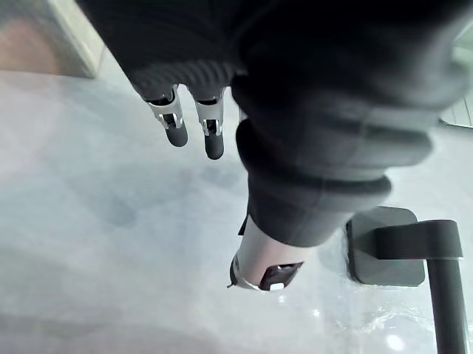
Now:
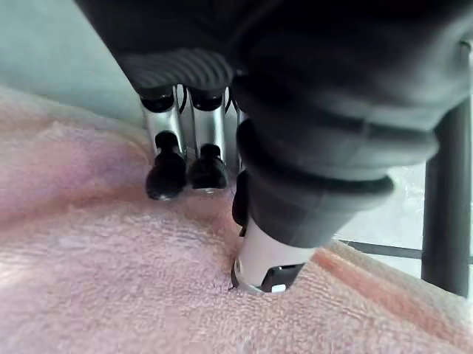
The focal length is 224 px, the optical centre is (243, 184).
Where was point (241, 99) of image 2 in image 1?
on the gripper
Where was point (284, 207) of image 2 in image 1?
on the gripper
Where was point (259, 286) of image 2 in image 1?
moved
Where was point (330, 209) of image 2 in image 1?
on the gripper
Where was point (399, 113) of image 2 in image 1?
on the gripper
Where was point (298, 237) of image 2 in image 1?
on the gripper
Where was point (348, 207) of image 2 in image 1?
on the gripper
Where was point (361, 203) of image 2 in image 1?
on the gripper
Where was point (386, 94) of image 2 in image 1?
on the gripper
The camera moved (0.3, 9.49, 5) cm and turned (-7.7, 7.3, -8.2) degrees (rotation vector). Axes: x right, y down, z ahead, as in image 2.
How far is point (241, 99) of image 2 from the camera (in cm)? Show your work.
In image 1: it moves with the camera, so can't triangulate
Estimated depth: about 7.0 cm
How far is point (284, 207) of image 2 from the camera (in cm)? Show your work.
In image 1: it moves with the camera, so can't triangulate
Estimated depth: about 7.2 cm
